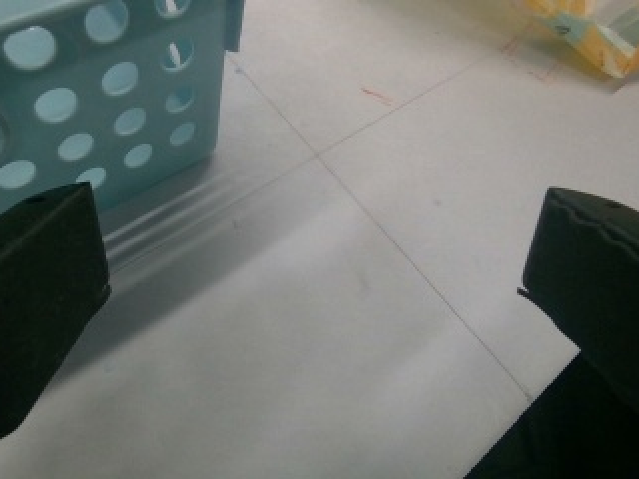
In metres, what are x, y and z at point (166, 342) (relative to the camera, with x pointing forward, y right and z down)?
(0.125, -0.045, 0.030)

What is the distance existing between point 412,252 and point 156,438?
0.100m

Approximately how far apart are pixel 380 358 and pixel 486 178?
0.284 feet

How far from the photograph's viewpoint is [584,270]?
0.248 ft

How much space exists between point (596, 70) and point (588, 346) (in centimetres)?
19.6

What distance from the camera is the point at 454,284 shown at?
0.501ft

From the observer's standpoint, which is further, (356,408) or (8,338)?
(356,408)

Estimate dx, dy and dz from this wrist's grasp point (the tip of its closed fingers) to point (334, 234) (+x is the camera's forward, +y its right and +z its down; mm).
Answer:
(44, 9, 3)

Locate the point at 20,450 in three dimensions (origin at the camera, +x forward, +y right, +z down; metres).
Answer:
(0.106, -0.078, 0.055)

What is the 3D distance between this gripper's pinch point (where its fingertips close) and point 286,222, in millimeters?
43

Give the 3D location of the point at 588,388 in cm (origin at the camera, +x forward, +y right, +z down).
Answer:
(14.5, 8.5, 4.8)

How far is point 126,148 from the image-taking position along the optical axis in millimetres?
117

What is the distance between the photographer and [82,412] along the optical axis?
113mm

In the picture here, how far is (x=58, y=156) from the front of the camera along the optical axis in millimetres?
102

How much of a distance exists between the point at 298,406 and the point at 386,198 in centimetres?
8.0

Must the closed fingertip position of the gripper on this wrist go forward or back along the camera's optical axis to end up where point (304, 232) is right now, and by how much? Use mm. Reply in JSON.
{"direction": "forward", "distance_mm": 42}

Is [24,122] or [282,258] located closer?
[24,122]

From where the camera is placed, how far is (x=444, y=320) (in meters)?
0.146

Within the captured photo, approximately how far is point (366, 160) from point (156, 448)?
0.120 m

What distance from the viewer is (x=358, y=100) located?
0.592 ft

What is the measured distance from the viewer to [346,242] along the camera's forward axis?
151 mm

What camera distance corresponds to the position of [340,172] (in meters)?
0.163

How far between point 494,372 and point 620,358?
0.076 m

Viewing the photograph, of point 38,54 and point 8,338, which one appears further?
point 38,54

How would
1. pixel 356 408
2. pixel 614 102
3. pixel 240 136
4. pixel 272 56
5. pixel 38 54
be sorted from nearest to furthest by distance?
pixel 38 54
pixel 356 408
pixel 240 136
pixel 272 56
pixel 614 102

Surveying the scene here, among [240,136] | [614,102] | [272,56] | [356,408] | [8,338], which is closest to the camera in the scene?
[8,338]

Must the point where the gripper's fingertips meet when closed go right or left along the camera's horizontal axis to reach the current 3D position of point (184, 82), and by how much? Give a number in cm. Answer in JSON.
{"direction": "left", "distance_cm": 3.2}
